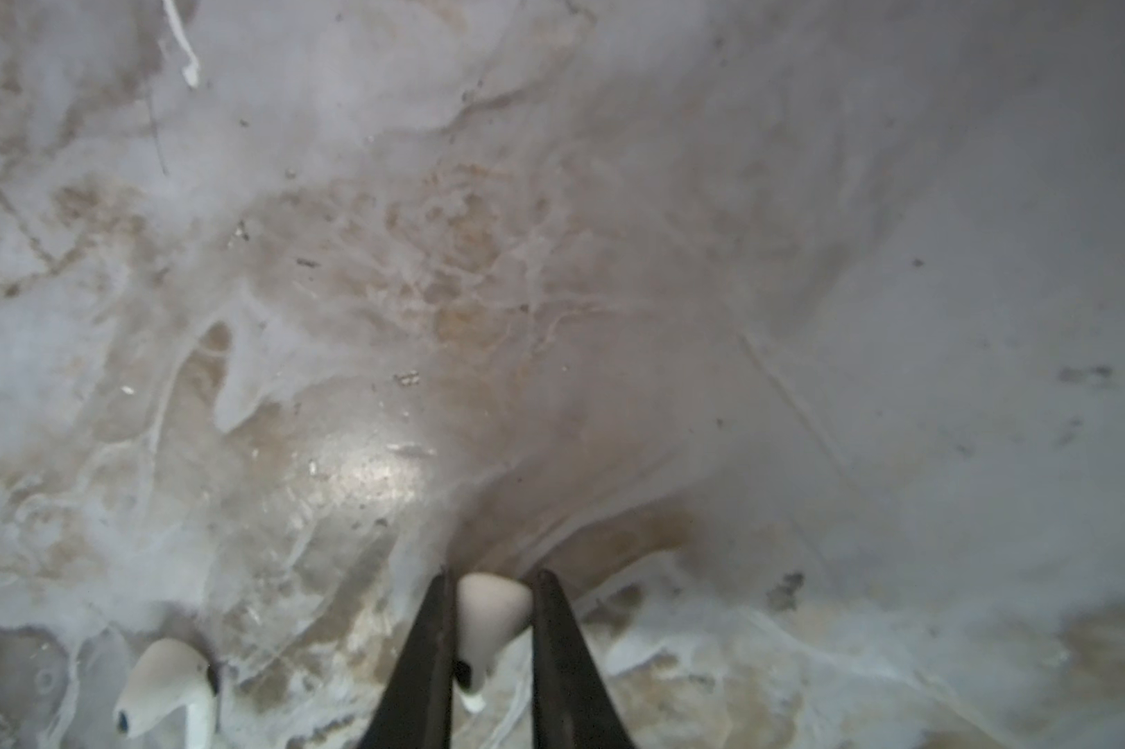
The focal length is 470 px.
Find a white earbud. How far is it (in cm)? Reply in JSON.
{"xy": [168, 681], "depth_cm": 10.1}
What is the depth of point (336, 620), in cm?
10.4
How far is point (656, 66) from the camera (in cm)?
7.1
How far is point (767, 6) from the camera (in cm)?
6.8
